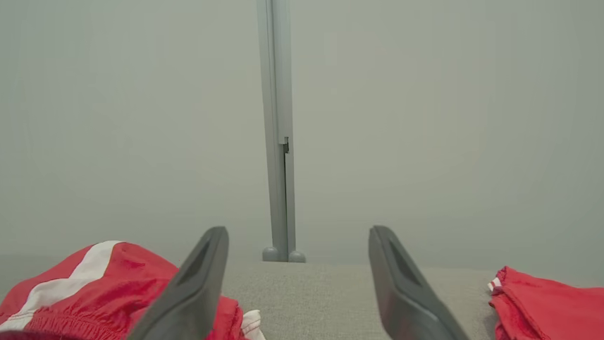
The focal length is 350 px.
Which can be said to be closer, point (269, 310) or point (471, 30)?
point (269, 310)

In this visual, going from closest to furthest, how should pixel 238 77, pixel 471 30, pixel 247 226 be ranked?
pixel 471 30
pixel 238 77
pixel 247 226

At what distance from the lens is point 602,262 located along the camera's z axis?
0.704 m

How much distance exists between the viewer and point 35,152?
84.0cm

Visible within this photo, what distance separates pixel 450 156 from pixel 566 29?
0.285 metres

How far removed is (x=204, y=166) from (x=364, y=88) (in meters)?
0.392

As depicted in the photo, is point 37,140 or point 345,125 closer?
point 345,125

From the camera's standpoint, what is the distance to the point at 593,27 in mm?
622

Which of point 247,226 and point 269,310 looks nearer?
point 269,310

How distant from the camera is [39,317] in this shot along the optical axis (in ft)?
0.869

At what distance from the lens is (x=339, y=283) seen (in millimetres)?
419

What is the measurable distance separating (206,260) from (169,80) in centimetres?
75.9

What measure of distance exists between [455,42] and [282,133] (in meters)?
0.368

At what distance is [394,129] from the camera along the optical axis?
710mm

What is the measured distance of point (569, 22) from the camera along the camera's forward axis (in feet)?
2.055

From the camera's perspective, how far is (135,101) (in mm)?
783

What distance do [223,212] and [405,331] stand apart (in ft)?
2.565

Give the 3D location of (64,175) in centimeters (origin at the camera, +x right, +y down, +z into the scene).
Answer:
(-59.5, 1.3, 84.6)

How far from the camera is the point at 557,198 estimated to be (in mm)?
691

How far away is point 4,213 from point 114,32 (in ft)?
1.946

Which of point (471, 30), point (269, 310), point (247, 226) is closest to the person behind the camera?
point (269, 310)

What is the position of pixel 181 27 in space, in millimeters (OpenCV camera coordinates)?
(-249, -292, 736)

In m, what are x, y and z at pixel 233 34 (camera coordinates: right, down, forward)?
(-0.140, -0.274, 0.729)
